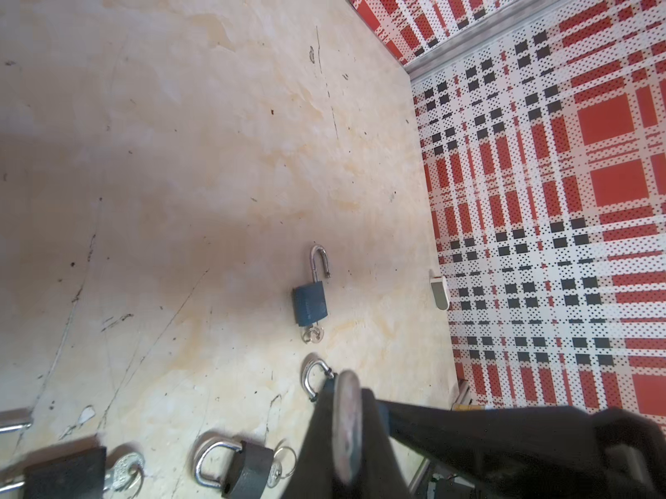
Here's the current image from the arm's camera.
Camera distance of the spot at pixel (190, 346)? Report lengths in cm. Roughly is fine. Number only. 20
Camera distance of the spot at pixel (535, 441)? Report lengths in cm. Roughly is fine. Number only. 9
Camera distance of the silver shackle @ (314, 379)? Report lengths in cm. Roughly is fine. Number only. 28
Camera distance of the spot at pixel (511, 455)? Report lengths in cm. Roughly is fine. Number only. 9
Camera distance of the spot at pixel (104, 440)? Report lengths in cm. Roughly is fine. Number only. 16
Camera distance of the spot at pixel (16, 100)? Report lengths in cm. Roughly is fine. Number only. 15
How far does the spot at pixel (488, 30) lie from the point of view of this shot? Report lengths in cm. Roughly is fine. Number only. 60
